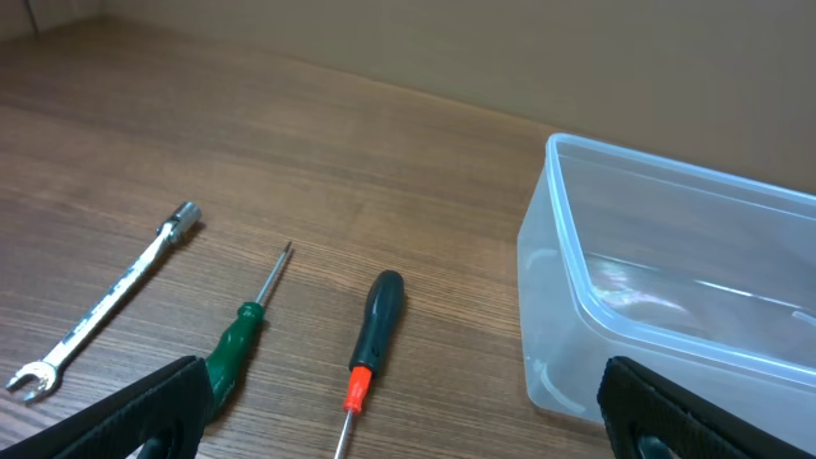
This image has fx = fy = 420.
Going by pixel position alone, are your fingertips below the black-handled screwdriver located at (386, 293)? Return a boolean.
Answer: True.
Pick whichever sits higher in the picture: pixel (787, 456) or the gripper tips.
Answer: The gripper tips are higher in the picture.
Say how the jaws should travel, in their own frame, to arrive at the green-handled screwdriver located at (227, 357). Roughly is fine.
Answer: The fingertips will meet the green-handled screwdriver located at (227, 357) after a gripper-frame move of 10 cm to the left, 9 cm down and 10 cm forward.
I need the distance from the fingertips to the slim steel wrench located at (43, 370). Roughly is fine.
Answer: The gap is 22 cm.
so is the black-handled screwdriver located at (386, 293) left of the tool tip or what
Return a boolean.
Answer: true
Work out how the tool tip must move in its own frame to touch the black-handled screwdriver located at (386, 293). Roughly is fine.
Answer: The hand-frame displacement from the fingertips to the black-handled screwdriver located at (386, 293) is 1 cm to the left, 8 cm down and 15 cm forward.
